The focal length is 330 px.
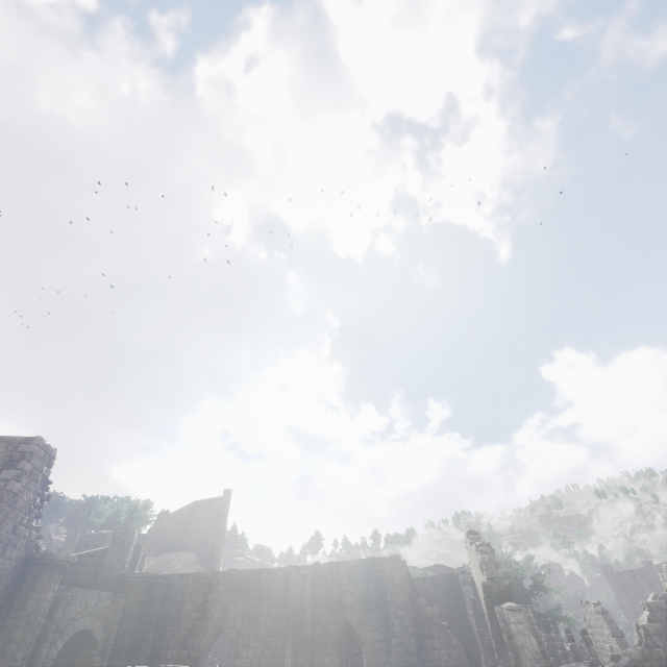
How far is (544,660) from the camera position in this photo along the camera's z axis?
9078 mm

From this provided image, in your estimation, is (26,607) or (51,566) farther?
(51,566)

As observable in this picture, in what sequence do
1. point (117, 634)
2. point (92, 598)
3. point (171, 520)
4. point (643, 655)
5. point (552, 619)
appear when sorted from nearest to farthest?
point (643, 655)
point (92, 598)
point (117, 634)
point (552, 619)
point (171, 520)

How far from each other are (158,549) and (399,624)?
148 ft

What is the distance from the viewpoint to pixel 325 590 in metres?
19.4

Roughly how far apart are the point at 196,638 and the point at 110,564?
7.25 m

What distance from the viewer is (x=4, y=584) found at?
14.5 meters

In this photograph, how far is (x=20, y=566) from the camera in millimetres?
15328

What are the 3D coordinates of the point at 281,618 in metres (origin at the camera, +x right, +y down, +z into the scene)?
(-2.94, 16.27, 19.03)

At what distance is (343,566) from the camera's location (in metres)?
19.9

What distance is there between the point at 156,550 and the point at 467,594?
45.3 metres

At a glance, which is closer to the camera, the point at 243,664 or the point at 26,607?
the point at 26,607

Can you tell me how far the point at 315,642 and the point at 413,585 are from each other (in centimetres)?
609

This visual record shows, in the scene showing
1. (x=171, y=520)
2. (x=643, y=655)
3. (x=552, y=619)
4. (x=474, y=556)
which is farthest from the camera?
(x=171, y=520)

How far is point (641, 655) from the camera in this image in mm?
15164

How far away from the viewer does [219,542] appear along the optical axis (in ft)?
169

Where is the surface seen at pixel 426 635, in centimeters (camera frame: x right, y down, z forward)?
(482, 1559, 1723)

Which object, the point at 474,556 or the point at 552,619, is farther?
the point at 552,619

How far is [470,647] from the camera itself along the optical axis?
75.9 ft

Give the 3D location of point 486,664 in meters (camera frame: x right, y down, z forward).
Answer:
(7.16, 15.53, 15.65)

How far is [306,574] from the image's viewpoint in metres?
19.8

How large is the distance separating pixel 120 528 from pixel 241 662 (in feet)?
37.5

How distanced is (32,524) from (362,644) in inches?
690
